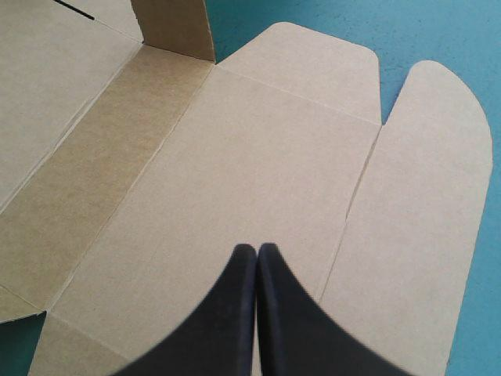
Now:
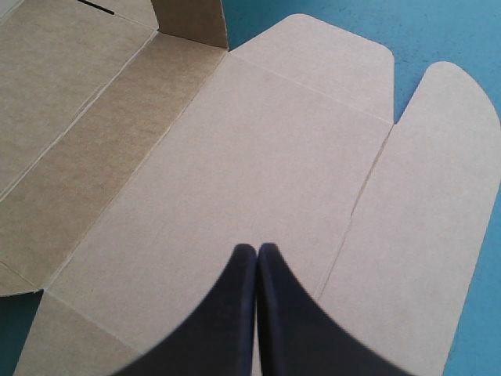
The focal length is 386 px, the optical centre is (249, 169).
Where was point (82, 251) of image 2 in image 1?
[82, 270]
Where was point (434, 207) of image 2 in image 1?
[426, 205]
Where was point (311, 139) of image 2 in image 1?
[302, 145]
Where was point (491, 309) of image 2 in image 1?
[489, 302]
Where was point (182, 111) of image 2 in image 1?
[174, 125]
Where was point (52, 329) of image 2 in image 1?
[56, 350]
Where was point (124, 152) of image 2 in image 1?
[119, 169]
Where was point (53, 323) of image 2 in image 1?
[57, 345]
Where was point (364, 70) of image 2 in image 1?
[350, 74]
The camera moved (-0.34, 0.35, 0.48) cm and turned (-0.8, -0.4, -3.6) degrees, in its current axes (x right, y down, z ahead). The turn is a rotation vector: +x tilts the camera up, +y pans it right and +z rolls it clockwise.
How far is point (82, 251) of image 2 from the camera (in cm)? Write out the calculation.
Same point in image 1: (82, 270)
Lens distortion: small
Corrected for the turn = (82, 270) rotated by (0.8, 0.4, 3.6) degrees = (80, 253)
Parallax in x = 80 - 82 = -2 px, too small to triangulate
Depth by eye: about 32.0 cm
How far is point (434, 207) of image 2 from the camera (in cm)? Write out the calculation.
Same point in image 1: (426, 205)
Lens distortion: small
Corrected for the turn = (426, 205) rotated by (0.8, 0.4, 3.6) degrees = (427, 211)
Parallax in x = 427 - 434 = -7 px, too small to triangulate
Depth by eye: about 33.3 cm
